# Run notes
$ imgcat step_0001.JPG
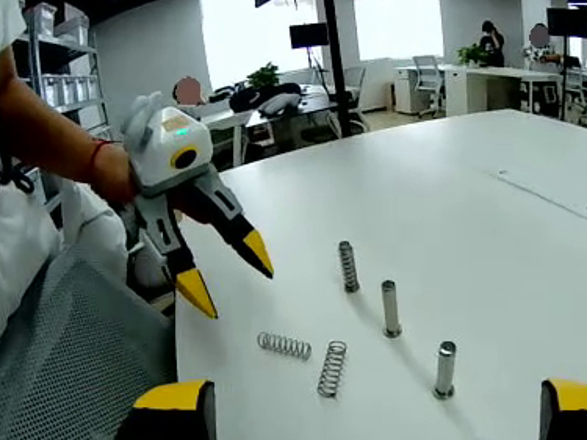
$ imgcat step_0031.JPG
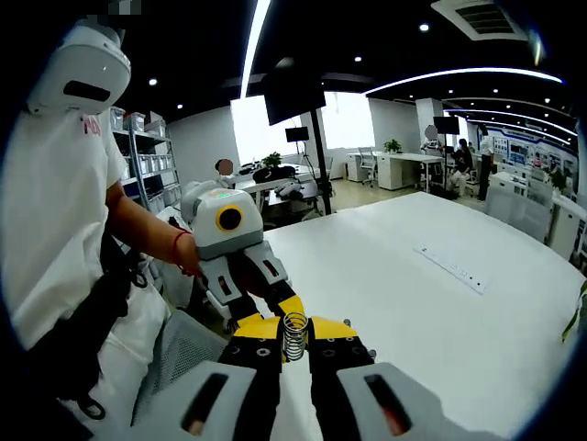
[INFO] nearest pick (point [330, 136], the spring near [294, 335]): the spring near [294, 335]
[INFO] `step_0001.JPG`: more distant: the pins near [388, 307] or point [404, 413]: the pins near [388, 307]
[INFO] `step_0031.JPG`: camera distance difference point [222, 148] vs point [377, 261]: 356.6 cm
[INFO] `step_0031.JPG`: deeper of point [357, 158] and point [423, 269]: point [357, 158]
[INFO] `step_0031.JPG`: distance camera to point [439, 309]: 31.9 cm
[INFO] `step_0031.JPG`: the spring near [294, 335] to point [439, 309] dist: 40.2 cm
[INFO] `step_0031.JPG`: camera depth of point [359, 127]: 471.8 cm
